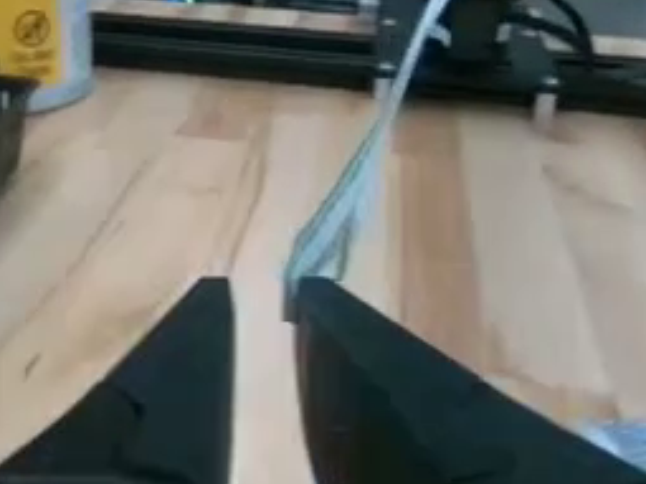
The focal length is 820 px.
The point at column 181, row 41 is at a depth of 60.6cm.
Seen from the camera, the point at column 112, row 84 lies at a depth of 57.1cm.
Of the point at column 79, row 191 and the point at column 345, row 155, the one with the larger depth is the point at column 345, row 155.
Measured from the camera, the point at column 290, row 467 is 28.7cm away.
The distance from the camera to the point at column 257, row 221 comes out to 42.3cm.
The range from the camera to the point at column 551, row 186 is 48.6cm.
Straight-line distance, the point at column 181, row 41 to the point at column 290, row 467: 40.4cm.
